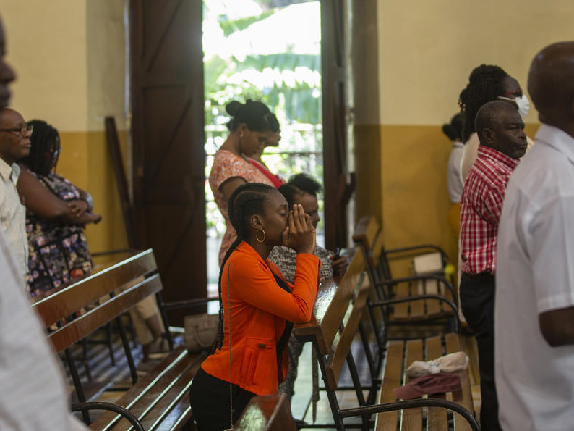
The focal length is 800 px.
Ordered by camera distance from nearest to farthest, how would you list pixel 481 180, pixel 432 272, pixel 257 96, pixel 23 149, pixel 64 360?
pixel 481 180 < pixel 23 149 < pixel 64 360 < pixel 432 272 < pixel 257 96

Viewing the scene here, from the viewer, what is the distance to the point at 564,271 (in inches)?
68.4

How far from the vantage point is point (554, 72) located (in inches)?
73.6

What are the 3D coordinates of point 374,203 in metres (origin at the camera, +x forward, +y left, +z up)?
(7.53, -0.82, 0.11)

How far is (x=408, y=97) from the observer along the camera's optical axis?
279 inches

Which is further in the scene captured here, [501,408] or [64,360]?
[64,360]

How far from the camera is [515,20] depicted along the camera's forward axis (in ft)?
22.9

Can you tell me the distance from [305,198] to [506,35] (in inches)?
153

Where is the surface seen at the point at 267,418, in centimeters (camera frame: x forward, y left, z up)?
(178, 4, -45)

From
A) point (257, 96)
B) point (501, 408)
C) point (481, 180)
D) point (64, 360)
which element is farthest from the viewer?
point (257, 96)

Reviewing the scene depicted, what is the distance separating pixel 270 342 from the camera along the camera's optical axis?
2924 mm

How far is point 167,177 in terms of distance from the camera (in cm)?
742

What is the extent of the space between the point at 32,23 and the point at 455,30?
373 cm

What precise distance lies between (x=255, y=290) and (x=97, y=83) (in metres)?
4.82

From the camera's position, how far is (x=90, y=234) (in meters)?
7.15

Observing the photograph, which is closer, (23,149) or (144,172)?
(23,149)

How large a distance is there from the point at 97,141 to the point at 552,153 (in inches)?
230

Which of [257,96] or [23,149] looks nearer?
[23,149]

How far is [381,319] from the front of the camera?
6.85m

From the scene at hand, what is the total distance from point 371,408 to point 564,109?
139cm

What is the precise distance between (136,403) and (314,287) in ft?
4.03

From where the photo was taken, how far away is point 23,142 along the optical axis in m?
4.05

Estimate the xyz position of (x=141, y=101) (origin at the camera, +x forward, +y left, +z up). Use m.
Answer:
(7.47, 1.37, 1.07)
